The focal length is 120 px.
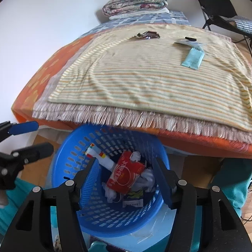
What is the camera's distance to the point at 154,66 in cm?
21.8

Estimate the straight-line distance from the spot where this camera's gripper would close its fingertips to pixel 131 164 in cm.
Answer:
24.2

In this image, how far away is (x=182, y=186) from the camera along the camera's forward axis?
68 mm

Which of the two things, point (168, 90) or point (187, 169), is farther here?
point (187, 169)

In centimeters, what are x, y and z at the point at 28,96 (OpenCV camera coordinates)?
(-44.9, -13.9, 40.3)

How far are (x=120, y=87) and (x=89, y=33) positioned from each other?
3.214 ft

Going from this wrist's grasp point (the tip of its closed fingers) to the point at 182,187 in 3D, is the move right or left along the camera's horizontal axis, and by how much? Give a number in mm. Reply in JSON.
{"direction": "right", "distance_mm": 38}

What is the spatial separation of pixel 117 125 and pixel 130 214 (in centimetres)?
24.6

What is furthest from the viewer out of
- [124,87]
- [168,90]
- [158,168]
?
[124,87]

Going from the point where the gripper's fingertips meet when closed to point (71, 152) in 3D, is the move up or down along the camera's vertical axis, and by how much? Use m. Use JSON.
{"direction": "down", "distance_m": 0.029}

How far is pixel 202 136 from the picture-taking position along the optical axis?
138mm

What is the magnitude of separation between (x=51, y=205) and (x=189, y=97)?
0.214m

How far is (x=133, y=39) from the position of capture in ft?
1.038

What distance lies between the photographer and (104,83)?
23.0 cm

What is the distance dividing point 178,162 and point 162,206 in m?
0.172

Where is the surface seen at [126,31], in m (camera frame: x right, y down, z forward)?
(0.003, -0.387, 0.380)

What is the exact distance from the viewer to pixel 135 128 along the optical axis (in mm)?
174

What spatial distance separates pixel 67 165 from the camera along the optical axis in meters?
0.267

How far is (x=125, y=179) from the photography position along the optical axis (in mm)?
361

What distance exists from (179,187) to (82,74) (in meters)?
0.306

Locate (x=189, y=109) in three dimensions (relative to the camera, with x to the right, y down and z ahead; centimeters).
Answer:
(9.2, -2.4, 15.5)

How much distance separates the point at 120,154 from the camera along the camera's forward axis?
0.407 metres

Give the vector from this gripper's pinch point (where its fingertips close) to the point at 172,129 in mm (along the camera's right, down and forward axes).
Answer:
(61, -34, 25)

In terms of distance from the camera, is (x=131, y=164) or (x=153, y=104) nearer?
(x=153, y=104)

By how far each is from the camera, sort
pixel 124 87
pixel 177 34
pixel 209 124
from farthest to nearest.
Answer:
pixel 177 34 > pixel 124 87 > pixel 209 124

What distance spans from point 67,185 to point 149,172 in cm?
32.4

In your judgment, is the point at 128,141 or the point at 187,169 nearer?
the point at 128,141
